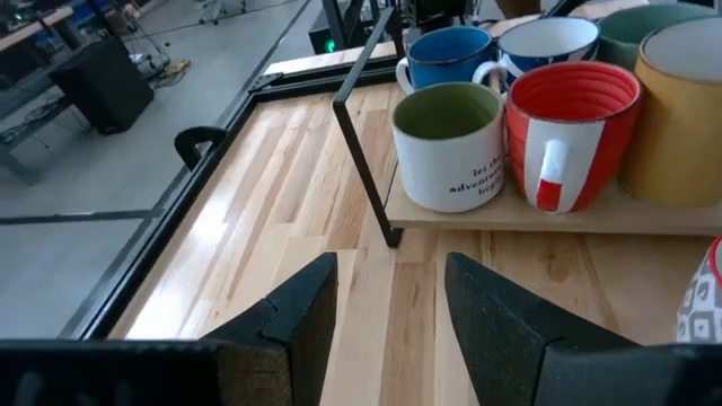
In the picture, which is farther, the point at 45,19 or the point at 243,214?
the point at 45,19

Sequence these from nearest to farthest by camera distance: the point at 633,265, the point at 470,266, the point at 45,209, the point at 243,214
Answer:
the point at 470,266 < the point at 633,265 < the point at 243,214 < the point at 45,209

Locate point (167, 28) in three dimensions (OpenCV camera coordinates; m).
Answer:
(-2.771, -2.515, 5.123)

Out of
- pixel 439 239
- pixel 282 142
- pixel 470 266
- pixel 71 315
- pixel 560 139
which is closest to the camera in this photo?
pixel 470 266

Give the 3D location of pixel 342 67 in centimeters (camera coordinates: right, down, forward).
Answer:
(-4.1, -27.7, 72.5)

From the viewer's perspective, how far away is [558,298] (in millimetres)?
315

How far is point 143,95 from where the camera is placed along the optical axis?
3380 millimetres

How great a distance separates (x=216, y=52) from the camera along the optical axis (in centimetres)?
407.0

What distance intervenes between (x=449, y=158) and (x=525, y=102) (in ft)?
0.252

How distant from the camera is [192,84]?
3.536m

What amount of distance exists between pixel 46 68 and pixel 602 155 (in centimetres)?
430.5

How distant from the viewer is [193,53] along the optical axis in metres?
4.241

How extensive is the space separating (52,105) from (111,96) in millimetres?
579

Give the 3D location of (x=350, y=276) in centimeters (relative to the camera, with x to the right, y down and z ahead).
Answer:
(-1.4, 7.4, 38.6)

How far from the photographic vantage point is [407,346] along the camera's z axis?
1.044ft

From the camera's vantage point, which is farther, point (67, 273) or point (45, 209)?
point (45, 209)

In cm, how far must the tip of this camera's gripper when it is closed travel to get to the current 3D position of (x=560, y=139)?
20.0

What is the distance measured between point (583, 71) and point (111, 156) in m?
3.349

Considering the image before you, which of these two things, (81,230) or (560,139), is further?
(81,230)

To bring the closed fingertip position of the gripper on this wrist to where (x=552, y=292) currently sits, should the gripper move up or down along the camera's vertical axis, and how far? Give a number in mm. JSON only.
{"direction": "down", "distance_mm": 57}

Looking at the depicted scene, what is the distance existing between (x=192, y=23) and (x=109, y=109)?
287.4 centimetres

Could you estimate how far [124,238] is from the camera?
2035 millimetres

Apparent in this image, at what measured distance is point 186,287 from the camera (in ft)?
1.422

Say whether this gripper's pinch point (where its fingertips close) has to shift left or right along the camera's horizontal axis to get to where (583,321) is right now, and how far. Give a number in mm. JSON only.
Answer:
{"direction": "right", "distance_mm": 30}

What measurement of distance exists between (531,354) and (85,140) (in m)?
4.029

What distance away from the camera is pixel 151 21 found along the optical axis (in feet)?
17.756

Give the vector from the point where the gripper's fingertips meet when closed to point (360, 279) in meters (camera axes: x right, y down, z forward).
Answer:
(-0.013, 0.057, 0.271)
